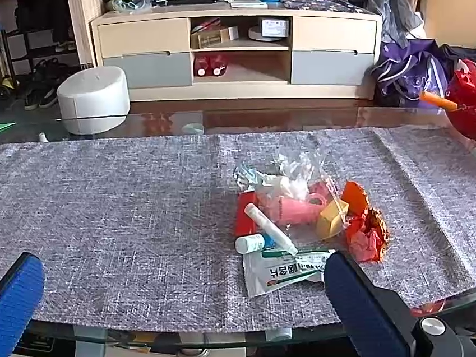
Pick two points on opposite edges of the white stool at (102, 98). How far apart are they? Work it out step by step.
True size: about 31.5 cm
Edges: (59, 108), (128, 93)
Size in the image = sqrt((128 - 59)^2 + (108 - 93)^2) = 71 px
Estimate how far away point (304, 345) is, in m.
0.442
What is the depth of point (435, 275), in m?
0.319
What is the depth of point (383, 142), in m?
0.573
